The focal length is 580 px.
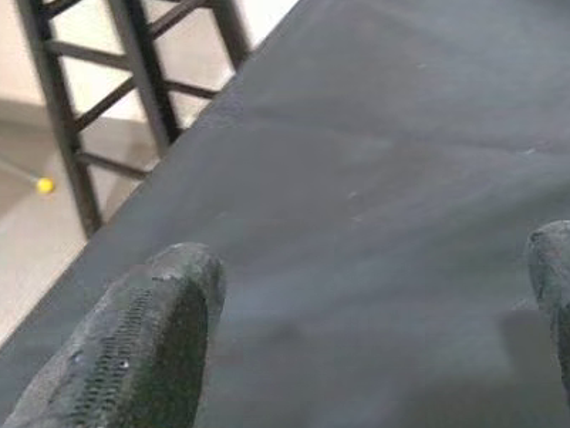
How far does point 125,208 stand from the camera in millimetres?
204

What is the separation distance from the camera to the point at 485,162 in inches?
7.53

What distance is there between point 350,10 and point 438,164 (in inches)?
4.53

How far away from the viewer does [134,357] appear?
72 mm

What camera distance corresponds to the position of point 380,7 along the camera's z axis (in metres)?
0.27

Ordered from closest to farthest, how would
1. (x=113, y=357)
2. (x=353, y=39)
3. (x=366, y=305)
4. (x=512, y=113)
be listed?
1. (x=113, y=357)
2. (x=366, y=305)
3. (x=512, y=113)
4. (x=353, y=39)

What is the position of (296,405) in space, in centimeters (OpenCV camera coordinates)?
(0.3, 4.8, 14.6)

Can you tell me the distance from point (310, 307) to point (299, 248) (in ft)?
0.07

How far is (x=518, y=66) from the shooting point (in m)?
0.23

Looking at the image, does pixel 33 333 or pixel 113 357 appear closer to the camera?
pixel 113 357

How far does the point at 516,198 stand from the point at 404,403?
7.7 cm

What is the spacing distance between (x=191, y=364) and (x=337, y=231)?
4.07 inches

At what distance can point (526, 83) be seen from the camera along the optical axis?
0.709 ft

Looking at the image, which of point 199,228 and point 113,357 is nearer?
point 113,357

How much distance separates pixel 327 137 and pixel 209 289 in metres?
0.13

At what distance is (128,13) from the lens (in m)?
0.77

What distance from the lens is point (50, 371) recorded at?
7.1 cm

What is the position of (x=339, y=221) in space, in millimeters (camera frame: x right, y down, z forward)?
(18, 2, 185)

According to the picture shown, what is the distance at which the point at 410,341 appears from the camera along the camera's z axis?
0.15 metres

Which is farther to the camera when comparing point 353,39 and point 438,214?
point 353,39

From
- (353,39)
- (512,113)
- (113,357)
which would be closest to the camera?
(113,357)

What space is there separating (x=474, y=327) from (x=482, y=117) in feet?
0.30

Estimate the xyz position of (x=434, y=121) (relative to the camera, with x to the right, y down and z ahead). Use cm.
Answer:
(5.6, -3.5, 21.1)
